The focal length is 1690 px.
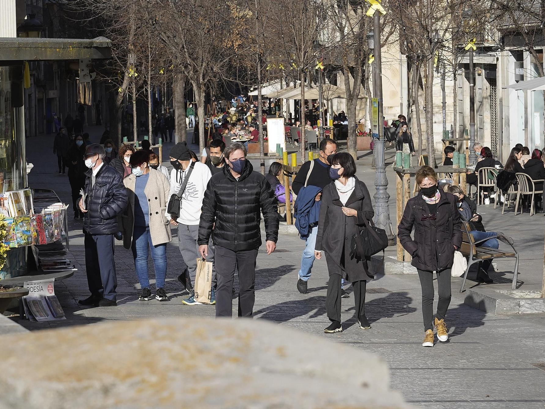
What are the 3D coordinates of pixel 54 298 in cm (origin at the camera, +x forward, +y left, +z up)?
(1689, 218, -94)

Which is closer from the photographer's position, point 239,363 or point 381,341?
point 239,363

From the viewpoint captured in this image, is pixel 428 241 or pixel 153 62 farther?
pixel 153 62

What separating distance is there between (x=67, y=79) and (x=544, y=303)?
720 centimetres

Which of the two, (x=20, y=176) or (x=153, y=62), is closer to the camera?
(x=20, y=176)

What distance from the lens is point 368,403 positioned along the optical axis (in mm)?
3410

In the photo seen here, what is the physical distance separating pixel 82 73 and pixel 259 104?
33.3 metres

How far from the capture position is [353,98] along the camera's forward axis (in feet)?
218

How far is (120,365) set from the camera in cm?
367

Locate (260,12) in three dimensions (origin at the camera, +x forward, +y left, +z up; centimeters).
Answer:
(5975, 41, 679)

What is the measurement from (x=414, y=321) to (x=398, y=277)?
5.76 metres

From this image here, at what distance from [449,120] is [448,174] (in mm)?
47818

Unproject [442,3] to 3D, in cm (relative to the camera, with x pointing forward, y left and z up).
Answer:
(4494, -453, 534)

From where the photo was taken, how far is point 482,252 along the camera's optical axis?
21064 mm

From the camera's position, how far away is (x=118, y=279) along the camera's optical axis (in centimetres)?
2233

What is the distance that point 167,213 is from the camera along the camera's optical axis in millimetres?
18812

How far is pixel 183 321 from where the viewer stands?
4148mm

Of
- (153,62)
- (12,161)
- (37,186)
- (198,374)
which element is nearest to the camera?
(198,374)

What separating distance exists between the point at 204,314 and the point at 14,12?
4.29 m

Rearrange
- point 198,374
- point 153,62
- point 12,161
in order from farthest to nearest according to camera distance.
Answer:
point 153,62
point 12,161
point 198,374

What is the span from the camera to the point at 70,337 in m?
4.13

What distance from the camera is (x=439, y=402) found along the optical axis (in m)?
11.4

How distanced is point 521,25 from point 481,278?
10123mm
